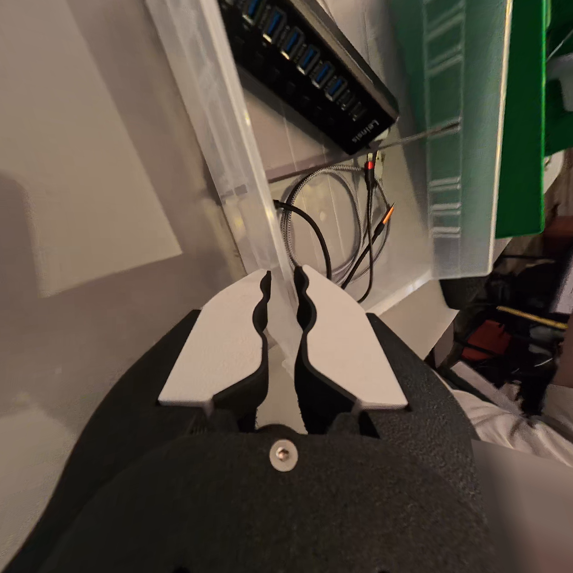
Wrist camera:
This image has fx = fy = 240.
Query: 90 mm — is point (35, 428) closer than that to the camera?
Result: No
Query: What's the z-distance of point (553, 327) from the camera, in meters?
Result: 1.403 m
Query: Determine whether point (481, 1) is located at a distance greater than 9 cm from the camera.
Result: Yes
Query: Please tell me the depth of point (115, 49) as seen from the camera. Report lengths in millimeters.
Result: 141 mm
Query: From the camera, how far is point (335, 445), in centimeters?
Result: 5.1 cm
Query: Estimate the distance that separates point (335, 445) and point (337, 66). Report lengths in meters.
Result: 0.209 m
